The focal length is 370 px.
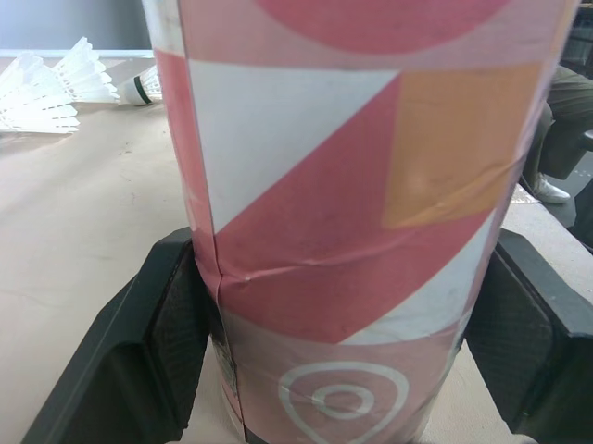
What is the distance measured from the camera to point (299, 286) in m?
0.056

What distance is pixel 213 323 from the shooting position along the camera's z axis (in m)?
0.072

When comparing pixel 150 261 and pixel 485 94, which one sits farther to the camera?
pixel 150 261

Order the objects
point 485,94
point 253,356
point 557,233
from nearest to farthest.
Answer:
1. point 485,94
2. point 253,356
3. point 557,233

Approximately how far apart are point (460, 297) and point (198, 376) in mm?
54

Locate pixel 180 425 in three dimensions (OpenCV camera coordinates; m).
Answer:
(-0.022, 0.038, 0.067)

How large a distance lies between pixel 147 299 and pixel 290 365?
2.7 cm

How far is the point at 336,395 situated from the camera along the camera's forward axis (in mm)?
67

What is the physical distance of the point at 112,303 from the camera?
6.1cm

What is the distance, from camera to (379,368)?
0.063m

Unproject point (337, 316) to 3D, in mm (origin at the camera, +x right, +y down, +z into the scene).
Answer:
(6, 15, 57)

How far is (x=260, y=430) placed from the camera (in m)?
0.079

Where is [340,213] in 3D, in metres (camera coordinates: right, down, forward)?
(0.006, -0.001, 0.051)

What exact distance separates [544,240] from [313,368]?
0.137 metres

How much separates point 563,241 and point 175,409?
0.162 metres

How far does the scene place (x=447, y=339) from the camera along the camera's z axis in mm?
65

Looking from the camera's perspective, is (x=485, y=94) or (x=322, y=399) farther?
(x=322, y=399)

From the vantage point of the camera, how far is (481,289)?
7.3 cm

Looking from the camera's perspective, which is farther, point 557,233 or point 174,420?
point 557,233

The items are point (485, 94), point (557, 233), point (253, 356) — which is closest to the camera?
point (485, 94)

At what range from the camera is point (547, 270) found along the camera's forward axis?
64 mm
